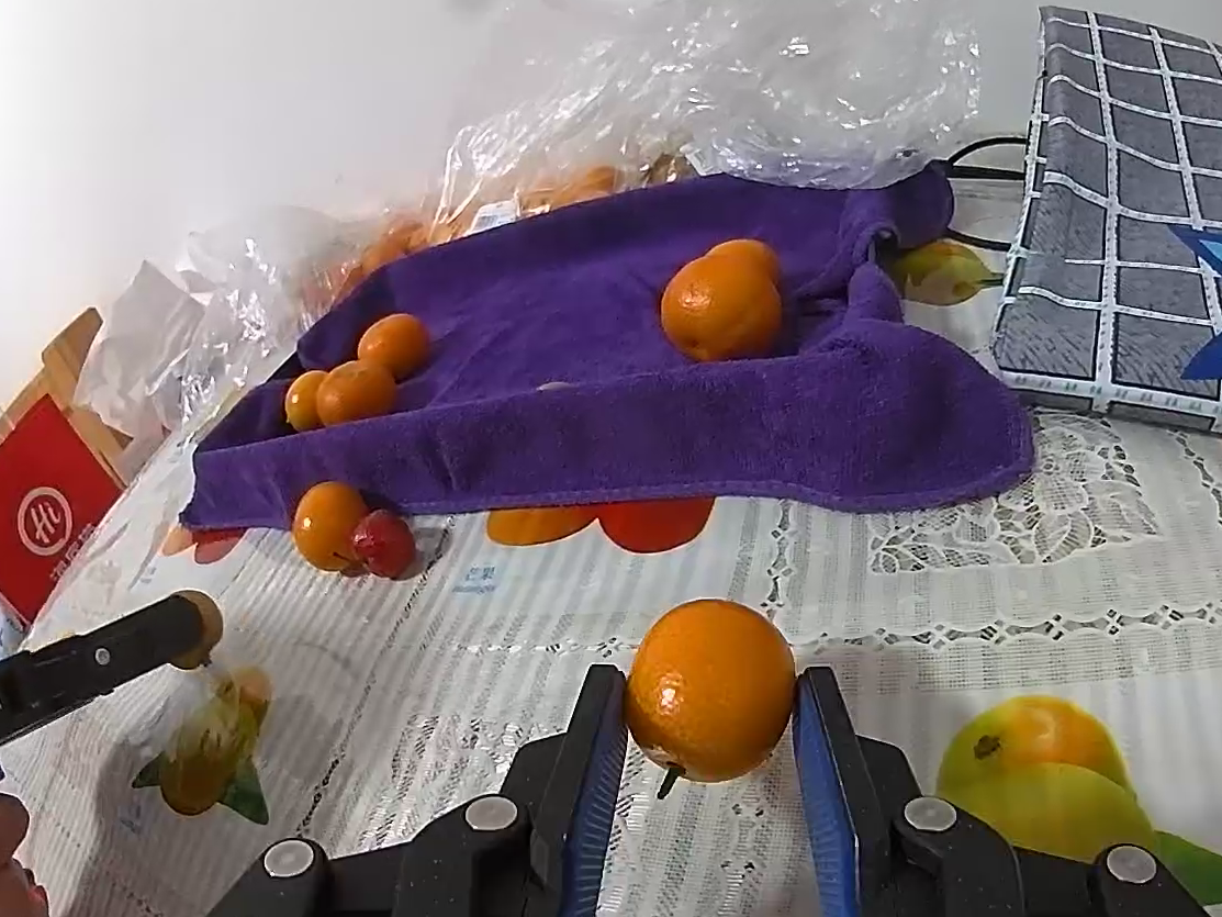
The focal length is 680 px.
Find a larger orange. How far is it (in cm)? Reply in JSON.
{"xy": [712, 675], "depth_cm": 11.2}
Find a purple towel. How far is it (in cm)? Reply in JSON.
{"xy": [864, 413], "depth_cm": 17.4}
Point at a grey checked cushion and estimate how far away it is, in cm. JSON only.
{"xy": [1157, 130], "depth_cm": 23.8}
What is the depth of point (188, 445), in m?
0.407
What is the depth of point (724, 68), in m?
0.352
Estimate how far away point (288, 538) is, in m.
0.267
